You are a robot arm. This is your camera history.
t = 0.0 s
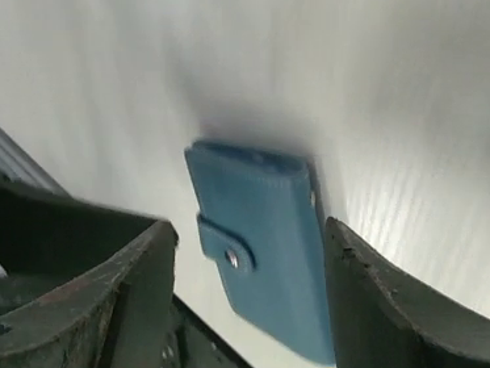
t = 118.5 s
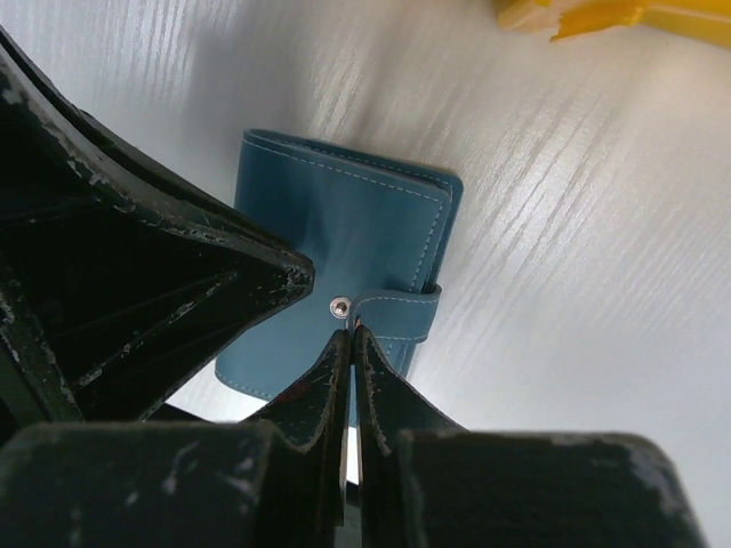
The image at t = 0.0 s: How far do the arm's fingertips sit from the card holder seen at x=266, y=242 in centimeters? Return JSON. {"value_cm": 8.0}
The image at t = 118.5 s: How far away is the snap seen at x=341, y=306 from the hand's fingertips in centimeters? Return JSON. {"value_cm": 2.2}
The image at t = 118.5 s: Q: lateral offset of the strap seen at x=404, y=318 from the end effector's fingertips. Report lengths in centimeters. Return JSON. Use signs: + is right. {"right_cm": 1.8}
